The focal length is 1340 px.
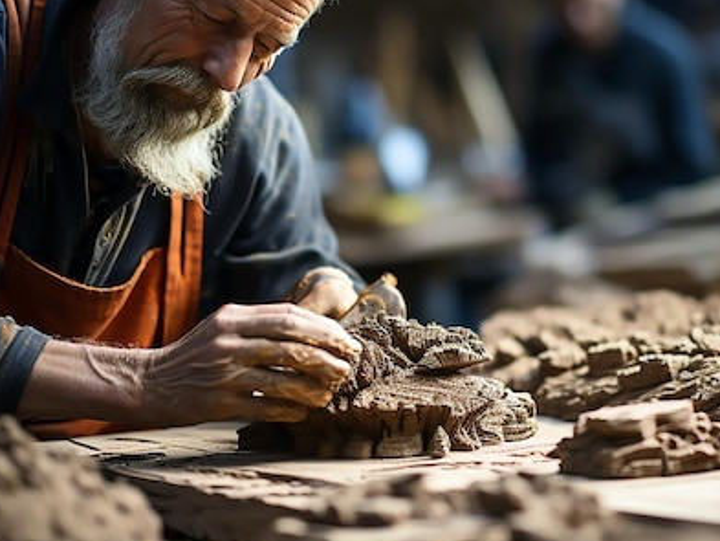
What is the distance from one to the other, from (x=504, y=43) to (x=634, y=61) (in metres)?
5.35

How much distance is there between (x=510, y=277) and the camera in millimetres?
8642

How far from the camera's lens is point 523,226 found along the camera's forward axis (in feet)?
29.2

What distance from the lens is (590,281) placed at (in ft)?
22.6

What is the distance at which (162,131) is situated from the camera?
2.98m

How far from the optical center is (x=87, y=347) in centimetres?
266

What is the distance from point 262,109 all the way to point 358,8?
10398 millimetres

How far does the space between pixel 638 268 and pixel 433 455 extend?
14.5 feet

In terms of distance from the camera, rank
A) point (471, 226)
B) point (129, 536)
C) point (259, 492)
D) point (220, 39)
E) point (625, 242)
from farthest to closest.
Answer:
point (471, 226) → point (625, 242) → point (220, 39) → point (259, 492) → point (129, 536)

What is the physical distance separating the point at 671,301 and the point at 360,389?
1441 millimetres

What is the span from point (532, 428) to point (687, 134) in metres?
5.44

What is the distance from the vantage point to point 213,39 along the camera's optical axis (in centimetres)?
287

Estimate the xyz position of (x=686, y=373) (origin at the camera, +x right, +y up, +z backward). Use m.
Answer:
(0.70, -0.22, -2.85)

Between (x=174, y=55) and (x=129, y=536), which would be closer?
(x=129, y=536)

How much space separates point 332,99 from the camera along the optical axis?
537 inches

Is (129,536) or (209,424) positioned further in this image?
(209,424)

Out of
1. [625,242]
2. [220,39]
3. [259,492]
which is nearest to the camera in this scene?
[259,492]

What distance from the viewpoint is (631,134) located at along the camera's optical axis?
26.6ft

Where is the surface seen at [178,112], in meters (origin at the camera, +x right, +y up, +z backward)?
(-0.41, 0.35, -3.00)

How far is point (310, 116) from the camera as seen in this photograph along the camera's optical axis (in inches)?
536

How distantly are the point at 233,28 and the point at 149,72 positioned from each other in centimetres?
21

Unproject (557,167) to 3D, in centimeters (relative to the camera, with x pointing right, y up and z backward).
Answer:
(129, 67, -871)

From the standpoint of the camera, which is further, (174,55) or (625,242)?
(625,242)
